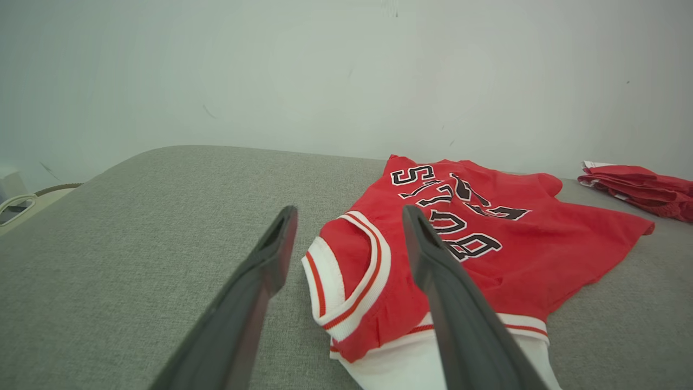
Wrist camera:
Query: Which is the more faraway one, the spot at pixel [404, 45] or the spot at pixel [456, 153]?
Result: spot at pixel [456, 153]
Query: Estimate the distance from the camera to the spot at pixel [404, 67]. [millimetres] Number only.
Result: 532
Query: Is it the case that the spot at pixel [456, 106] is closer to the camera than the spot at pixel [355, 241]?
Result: nope
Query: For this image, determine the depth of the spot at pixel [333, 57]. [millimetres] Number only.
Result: 522
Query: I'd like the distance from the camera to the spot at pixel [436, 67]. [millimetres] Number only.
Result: 533
